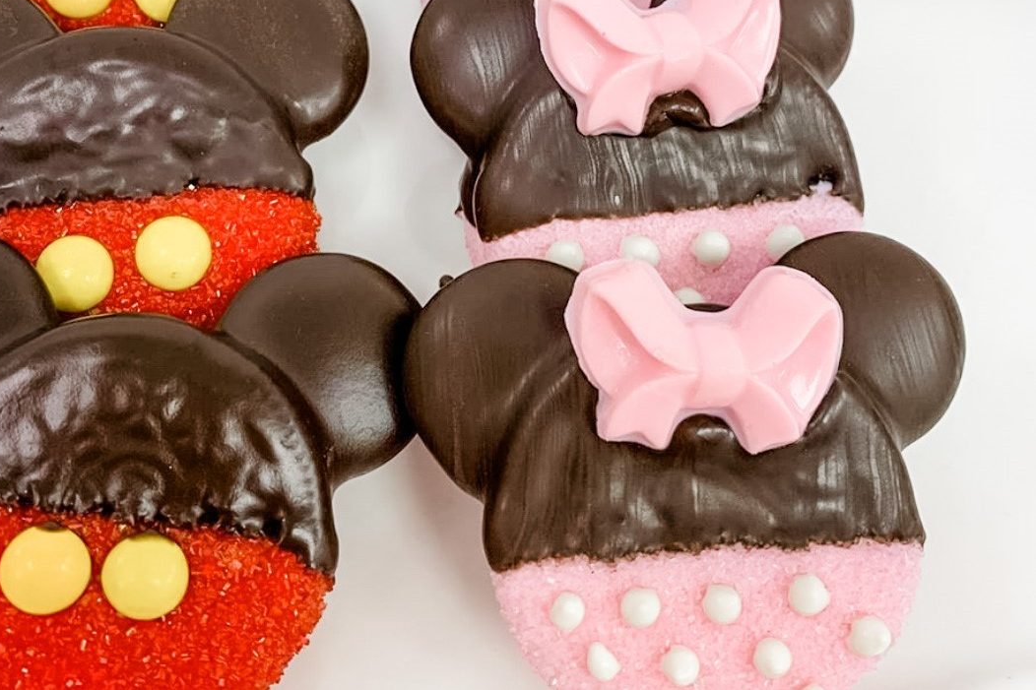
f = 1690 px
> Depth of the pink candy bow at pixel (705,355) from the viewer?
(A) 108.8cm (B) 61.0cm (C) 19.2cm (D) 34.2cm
C
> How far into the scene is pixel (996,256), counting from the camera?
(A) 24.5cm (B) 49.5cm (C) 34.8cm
A
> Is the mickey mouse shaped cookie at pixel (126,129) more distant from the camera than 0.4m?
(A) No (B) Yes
A
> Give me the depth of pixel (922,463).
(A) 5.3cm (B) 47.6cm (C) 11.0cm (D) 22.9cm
D
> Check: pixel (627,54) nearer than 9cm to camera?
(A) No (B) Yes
A
